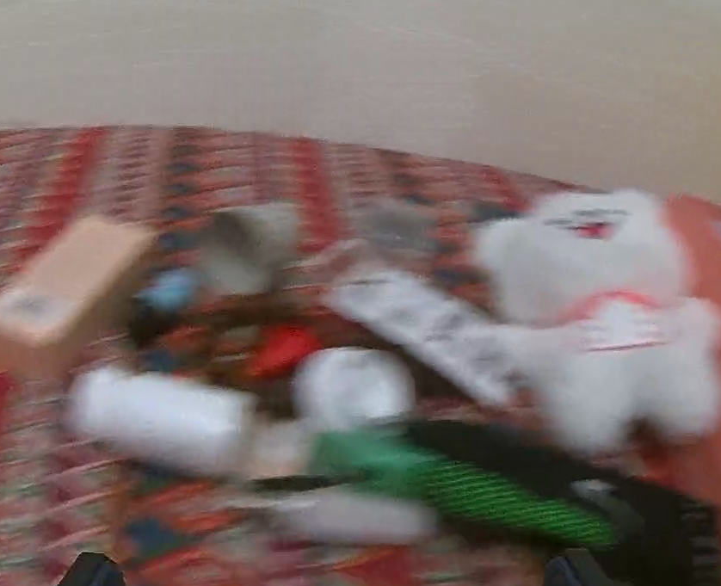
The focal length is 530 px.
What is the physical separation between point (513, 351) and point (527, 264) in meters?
0.068

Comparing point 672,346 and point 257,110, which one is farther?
point 257,110

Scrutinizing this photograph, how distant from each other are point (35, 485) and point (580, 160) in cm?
67.7

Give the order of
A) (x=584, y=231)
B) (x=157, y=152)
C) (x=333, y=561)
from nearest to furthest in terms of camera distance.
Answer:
(x=333, y=561) → (x=584, y=231) → (x=157, y=152)

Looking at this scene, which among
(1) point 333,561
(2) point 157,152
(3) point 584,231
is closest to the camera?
(1) point 333,561

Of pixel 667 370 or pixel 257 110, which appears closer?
pixel 667 370

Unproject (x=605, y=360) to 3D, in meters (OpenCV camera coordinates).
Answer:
(0.158, 0.040, 0.334)

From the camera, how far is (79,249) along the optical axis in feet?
1.066

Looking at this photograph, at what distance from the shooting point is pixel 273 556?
23.7cm

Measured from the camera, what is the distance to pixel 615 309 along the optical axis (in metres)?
0.347

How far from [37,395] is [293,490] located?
15.9 cm

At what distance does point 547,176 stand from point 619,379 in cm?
41.9

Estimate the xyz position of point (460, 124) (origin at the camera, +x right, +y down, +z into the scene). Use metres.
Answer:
(0.119, -0.202, 0.637)

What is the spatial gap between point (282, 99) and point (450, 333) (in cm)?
36.2

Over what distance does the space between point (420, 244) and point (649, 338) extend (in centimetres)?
21.8

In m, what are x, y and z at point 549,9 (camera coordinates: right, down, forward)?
(0.213, -0.324, 0.549)

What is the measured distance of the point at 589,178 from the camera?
68.5 centimetres

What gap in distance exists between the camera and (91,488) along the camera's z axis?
0.783 ft

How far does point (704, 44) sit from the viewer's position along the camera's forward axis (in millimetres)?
562

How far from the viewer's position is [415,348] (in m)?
0.377

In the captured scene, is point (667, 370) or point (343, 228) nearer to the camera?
point (667, 370)

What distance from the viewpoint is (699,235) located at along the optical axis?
1.160 feet

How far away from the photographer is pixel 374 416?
29.2 centimetres
